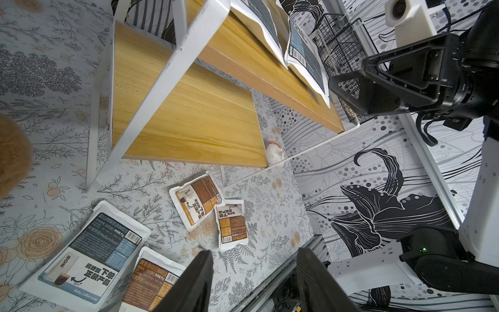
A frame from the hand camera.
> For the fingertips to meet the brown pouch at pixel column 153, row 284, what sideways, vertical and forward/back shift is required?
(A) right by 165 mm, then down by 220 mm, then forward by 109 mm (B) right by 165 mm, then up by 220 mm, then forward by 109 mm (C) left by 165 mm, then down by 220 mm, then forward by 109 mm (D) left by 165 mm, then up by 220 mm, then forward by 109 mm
(C)
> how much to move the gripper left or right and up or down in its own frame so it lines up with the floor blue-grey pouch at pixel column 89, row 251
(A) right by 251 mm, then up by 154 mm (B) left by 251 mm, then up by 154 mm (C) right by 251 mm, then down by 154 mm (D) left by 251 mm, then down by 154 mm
(D)
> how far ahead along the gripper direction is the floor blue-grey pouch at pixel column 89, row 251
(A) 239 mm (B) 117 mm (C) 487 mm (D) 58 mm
(B)
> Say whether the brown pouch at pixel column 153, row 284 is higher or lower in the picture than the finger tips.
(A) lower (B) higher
(A)
